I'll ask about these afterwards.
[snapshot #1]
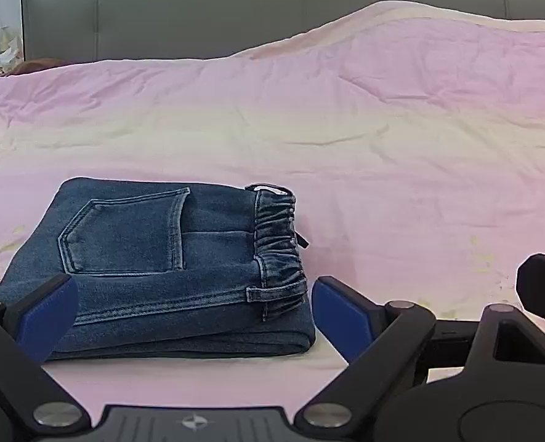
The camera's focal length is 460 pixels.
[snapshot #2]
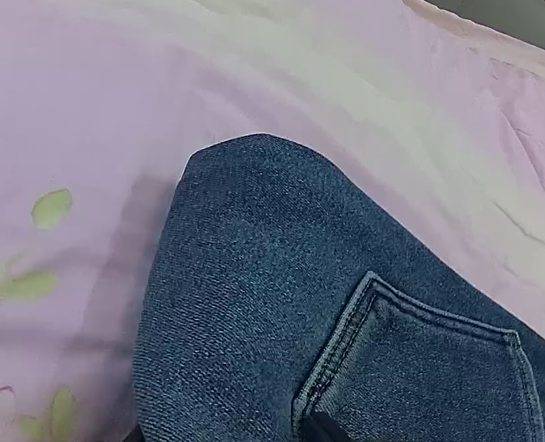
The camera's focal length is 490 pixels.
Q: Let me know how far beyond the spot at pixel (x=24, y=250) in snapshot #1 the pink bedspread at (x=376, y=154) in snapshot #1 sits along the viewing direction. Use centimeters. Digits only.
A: 26.4
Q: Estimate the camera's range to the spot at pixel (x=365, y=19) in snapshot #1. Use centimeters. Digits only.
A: 111.2
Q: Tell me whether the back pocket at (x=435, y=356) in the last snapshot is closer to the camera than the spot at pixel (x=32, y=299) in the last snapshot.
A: no
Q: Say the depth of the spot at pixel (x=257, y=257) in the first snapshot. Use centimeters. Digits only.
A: 42.2
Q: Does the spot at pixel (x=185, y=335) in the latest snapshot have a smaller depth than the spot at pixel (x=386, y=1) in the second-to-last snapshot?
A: yes
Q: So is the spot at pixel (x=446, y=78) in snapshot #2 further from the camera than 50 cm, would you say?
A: yes
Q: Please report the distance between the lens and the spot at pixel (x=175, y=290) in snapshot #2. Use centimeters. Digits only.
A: 15.2
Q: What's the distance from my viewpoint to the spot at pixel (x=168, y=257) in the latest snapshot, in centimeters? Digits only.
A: 16.4
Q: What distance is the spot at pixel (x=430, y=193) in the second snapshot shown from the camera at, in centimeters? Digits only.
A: 40.5
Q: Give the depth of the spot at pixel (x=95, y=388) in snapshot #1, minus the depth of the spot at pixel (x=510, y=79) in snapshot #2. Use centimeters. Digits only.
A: -44.4
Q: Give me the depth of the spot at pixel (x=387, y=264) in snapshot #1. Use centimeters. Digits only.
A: 50.5
